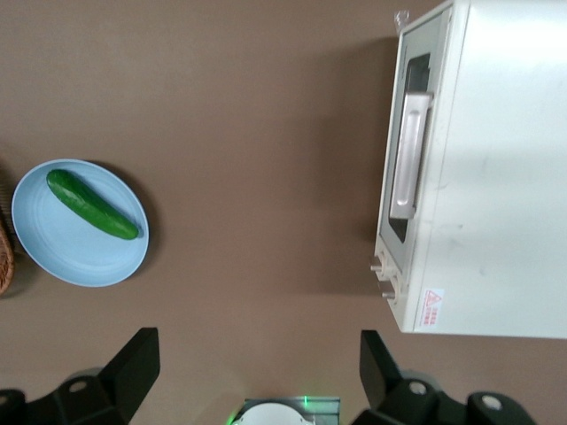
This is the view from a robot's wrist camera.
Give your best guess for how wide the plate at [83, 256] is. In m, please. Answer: 0.228 m
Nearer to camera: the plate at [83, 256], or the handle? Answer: the handle
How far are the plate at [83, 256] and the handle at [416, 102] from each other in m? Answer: 0.587 m
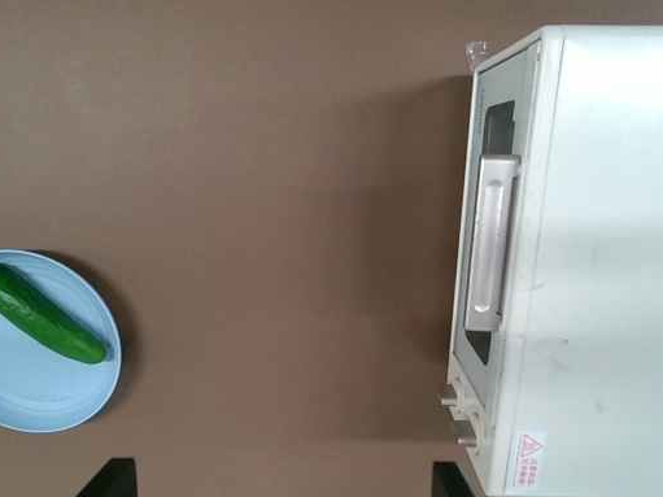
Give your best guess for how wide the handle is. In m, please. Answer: 0.024 m
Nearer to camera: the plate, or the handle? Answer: the handle
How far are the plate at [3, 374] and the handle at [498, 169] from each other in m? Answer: 0.600 m
